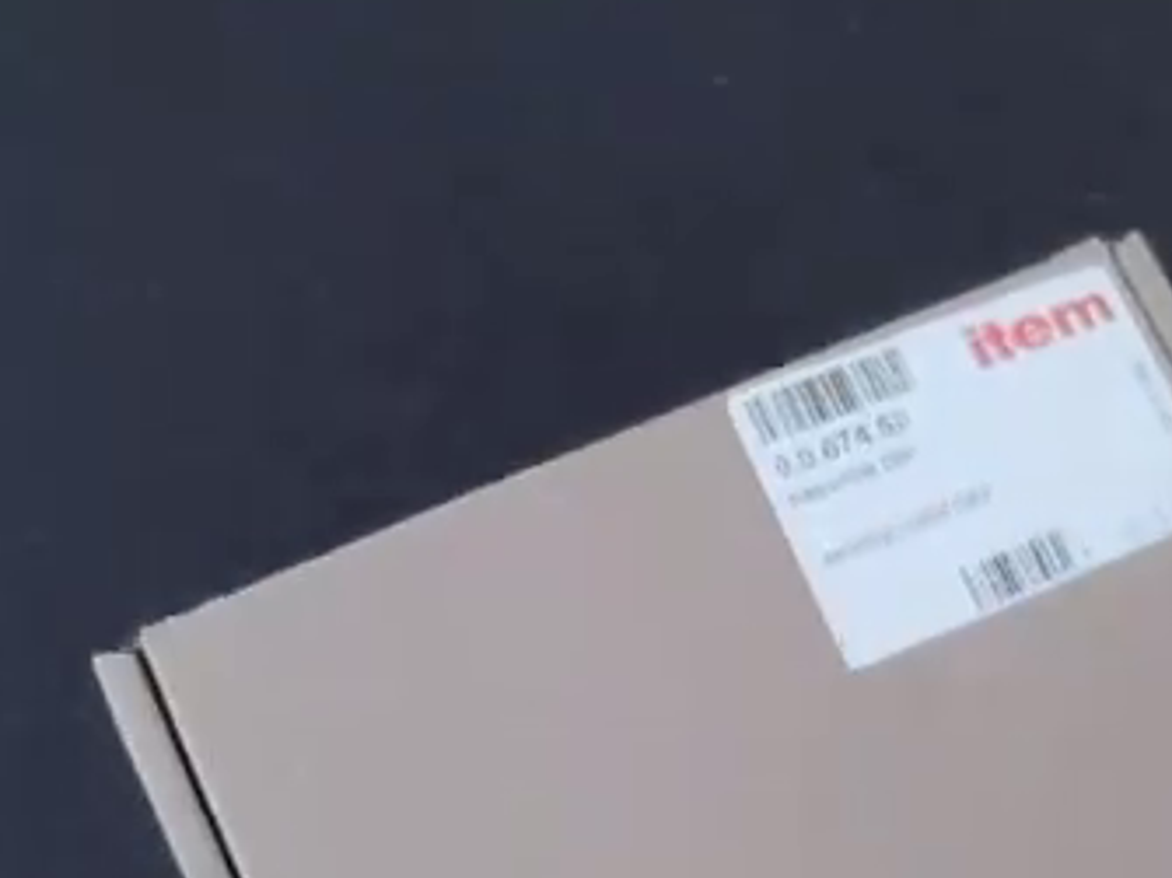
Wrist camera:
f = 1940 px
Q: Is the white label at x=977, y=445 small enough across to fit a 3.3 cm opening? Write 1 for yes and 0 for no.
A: 0
